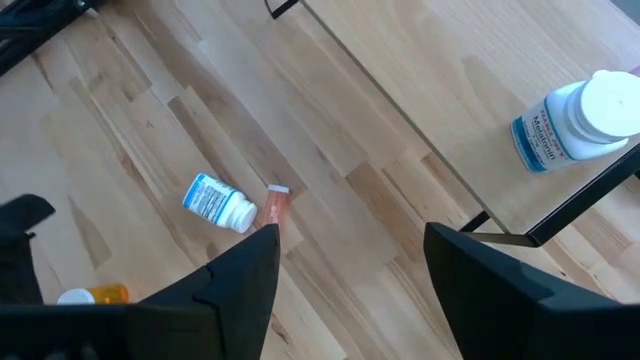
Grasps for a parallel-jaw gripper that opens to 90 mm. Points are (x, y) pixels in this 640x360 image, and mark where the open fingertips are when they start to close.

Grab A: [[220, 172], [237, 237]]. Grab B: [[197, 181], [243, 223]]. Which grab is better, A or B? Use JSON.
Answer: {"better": "A", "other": "finger_hits_object"}

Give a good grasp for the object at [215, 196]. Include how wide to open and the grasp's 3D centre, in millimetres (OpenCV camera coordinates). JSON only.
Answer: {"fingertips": [[214, 228], [239, 181]], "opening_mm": 69, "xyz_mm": [-132, 31, 427]}

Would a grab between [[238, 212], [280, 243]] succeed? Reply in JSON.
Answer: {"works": false, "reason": "misses"}

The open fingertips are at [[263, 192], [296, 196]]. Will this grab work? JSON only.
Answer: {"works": true}

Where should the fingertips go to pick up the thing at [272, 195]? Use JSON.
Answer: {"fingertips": [[262, 191], [294, 203]]}

